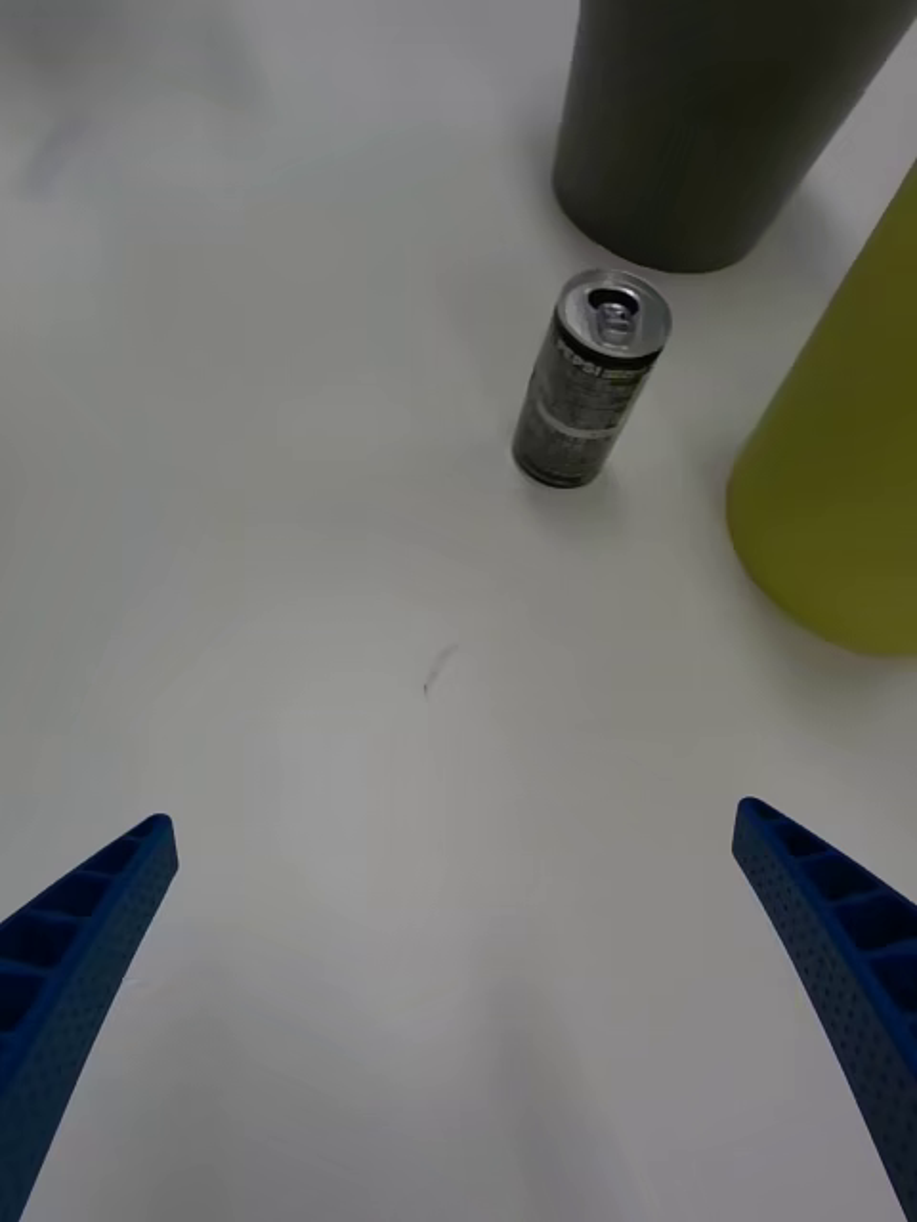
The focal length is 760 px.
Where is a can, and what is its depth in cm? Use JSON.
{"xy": [597, 350], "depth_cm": 32.0}
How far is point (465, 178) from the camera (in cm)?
51.0
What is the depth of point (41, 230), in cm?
41.8
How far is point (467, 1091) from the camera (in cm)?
27.8
